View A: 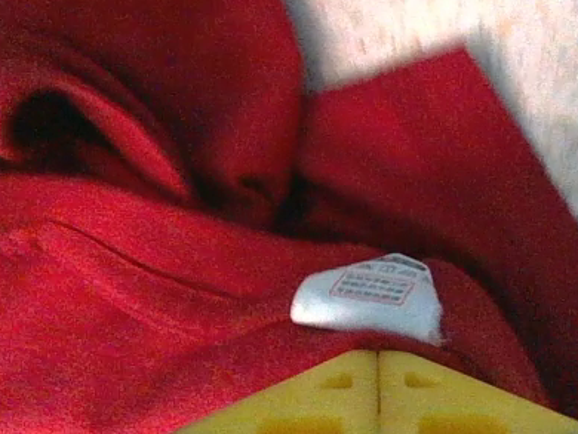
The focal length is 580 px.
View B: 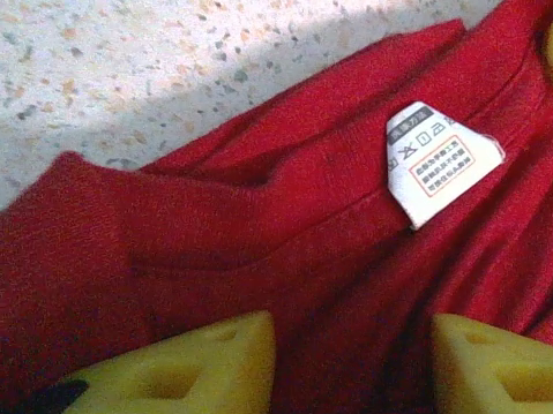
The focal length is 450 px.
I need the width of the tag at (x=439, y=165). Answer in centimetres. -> 2.2 cm
